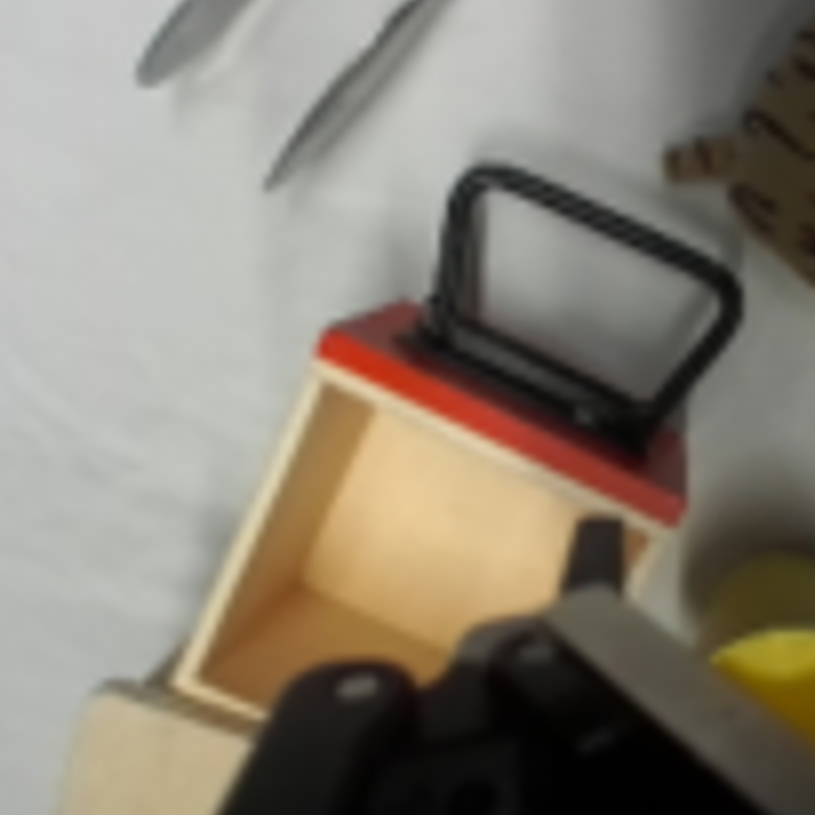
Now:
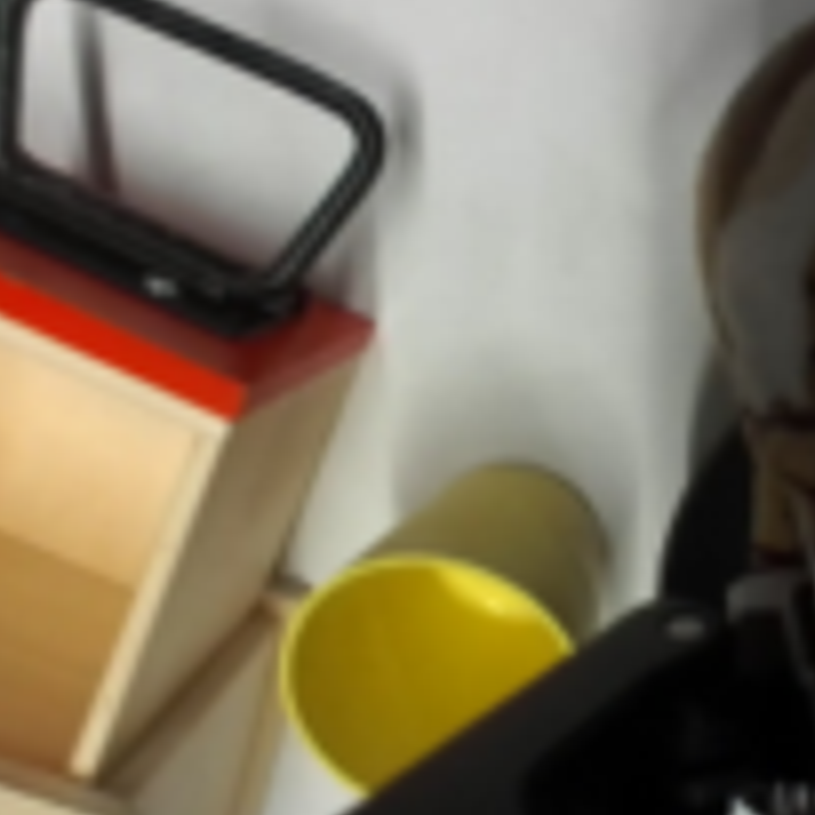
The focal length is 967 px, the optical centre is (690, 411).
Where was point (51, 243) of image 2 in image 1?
[503, 385]
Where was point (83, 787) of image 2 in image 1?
hidden
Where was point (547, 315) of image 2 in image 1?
out of view
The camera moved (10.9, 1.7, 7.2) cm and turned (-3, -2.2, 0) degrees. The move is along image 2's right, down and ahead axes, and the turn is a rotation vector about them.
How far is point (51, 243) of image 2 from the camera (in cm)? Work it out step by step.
Match in image 1: (503, 385)
Lens distortion: small
With the camera's turn undone = (503, 385) rotated by (3, 2.2, 0) degrees = (541, 335)
Disparity in x = 541 - 51 = 490 px
Pixels from centre = 541 - 690 = -149 px
Depth = (focal length * move right - pixels from centre * move ahead) / disparity = (967 * 10.9 - (-149) * 7.2) / 490 = (10540.3 - (-1072.8)) / 490 = 11613.1 / 490 = 23.7 cm
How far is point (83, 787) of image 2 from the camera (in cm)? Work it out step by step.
Match in image 1: hidden, so can't triangulate
Estimated depth ~ 24.5 cm
